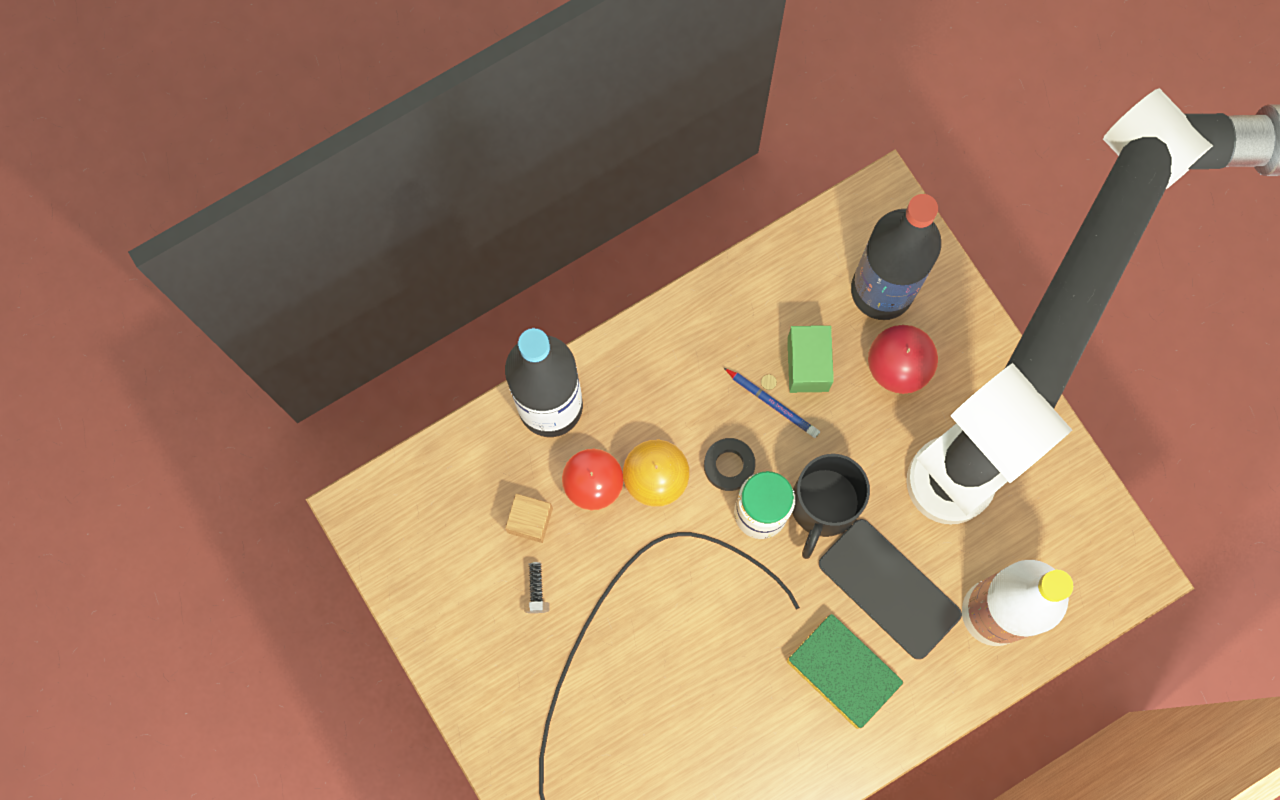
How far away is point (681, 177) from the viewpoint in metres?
2.582

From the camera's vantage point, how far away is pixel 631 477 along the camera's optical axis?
6.266ft

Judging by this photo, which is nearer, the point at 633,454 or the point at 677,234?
the point at 633,454

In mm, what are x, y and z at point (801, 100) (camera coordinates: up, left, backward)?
(476, -257, -2713)

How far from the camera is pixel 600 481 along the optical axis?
74.99 inches

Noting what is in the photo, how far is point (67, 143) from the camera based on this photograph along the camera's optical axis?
270.3 centimetres

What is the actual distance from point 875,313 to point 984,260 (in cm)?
73.0

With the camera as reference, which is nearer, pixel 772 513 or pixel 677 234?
pixel 772 513

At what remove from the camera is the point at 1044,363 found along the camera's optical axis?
1581 mm

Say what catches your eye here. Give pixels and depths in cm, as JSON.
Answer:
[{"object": "bolt", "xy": [536, 591], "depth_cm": 192.6}, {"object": "bottle", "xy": [897, 259], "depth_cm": 180.7}]

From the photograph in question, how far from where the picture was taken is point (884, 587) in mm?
1933

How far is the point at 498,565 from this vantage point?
1.949 metres

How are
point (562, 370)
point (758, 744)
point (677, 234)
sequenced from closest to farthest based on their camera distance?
1. point (562, 370)
2. point (758, 744)
3. point (677, 234)

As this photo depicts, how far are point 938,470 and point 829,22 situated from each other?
1135 mm

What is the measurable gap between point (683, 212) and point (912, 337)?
81.3 cm

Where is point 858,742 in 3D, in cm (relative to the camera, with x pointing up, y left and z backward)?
(-38.3, -24.4, -190.6)

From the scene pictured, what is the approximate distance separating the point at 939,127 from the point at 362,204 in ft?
3.599

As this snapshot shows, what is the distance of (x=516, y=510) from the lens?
192.0 centimetres
